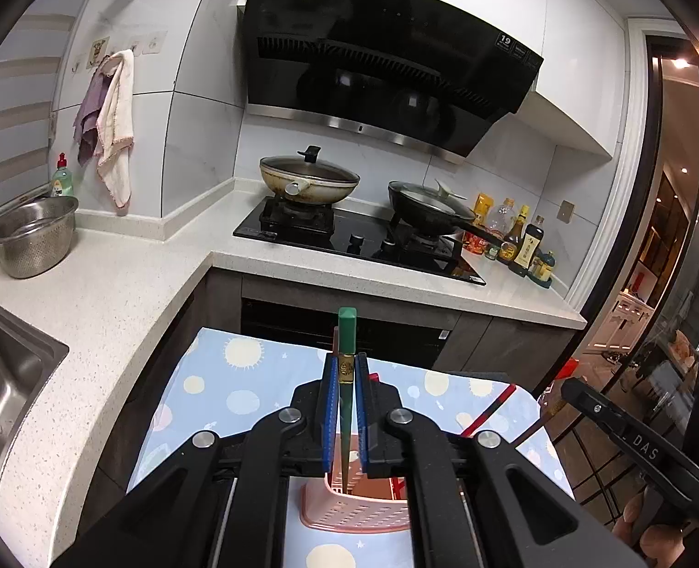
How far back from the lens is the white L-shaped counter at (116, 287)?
38.3 centimetres
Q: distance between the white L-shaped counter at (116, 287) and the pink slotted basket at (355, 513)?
50.9 centimetres
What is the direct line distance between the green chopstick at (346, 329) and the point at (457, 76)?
88.4 centimetres
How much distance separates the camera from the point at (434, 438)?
6.7 centimetres
